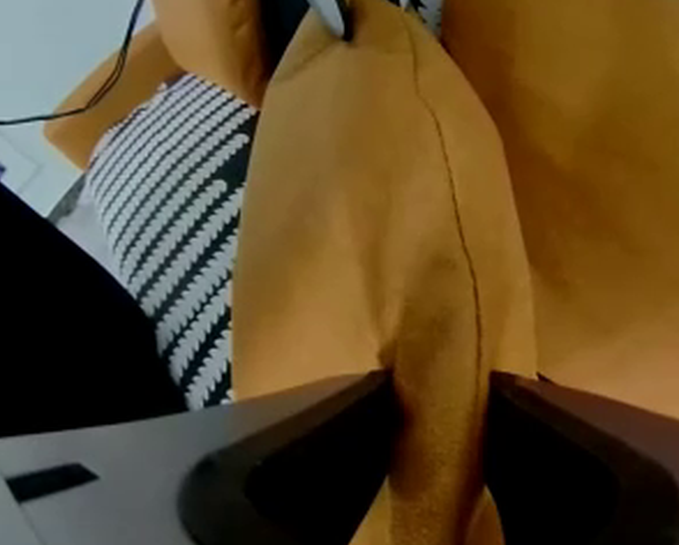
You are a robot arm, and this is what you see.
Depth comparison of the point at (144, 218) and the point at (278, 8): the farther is the point at (144, 218).
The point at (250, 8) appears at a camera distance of five hundred fifty-nine millimetres.
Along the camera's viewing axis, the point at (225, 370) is five hundred sixty-one millimetres out.
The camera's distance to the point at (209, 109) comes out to seven hundred eighty-nine millimetres.
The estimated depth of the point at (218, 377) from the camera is five hundred sixty-three millimetres.
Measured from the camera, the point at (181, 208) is six hundred ninety-eight millimetres away.
